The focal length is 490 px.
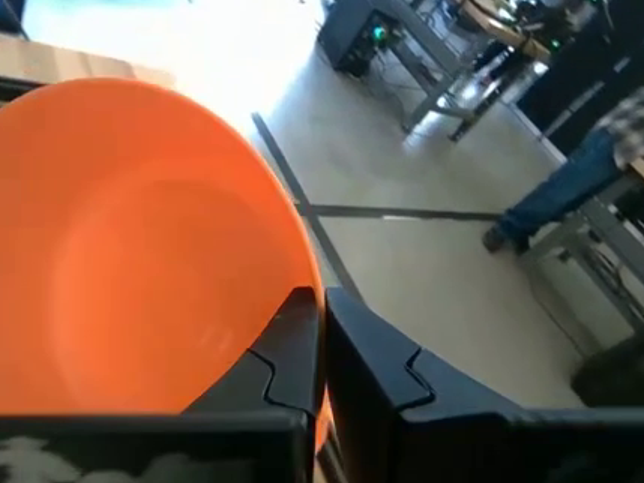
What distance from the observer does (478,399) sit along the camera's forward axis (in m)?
0.062

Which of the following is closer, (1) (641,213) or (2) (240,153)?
(2) (240,153)

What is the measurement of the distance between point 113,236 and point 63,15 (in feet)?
8.504

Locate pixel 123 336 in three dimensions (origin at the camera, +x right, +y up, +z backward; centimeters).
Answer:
(-6.5, -3.1, -15.5)

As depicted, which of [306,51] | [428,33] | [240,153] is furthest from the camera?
[306,51]

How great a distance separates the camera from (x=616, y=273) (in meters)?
2.874

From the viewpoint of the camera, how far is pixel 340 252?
2.167 meters

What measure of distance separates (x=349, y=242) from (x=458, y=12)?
84.24 inches

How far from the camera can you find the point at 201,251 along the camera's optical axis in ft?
0.492

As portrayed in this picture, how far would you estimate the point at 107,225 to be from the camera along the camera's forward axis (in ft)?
0.497

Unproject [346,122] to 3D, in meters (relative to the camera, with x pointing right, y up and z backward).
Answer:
(0.144, 0.749, -3.080)

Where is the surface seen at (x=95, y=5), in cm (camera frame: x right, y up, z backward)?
(-117.6, 122.8, -241.3)

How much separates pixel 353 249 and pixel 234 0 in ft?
7.315

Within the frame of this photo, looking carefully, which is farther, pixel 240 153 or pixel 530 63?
pixel 530 63

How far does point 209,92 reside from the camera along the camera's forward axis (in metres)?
2.442

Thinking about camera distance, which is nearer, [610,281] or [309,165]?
[309,165]

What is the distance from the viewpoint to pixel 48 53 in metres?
0.601

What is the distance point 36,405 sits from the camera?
0.465 ft

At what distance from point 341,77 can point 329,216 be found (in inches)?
63.58

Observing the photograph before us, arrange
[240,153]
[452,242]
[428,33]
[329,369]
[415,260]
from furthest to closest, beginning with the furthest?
[428,33], [452,242], [415,260], [240,153], [329,369]

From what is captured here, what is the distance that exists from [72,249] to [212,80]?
2.580 m

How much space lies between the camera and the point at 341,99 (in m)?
3.261

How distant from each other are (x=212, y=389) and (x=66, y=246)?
11.3cm
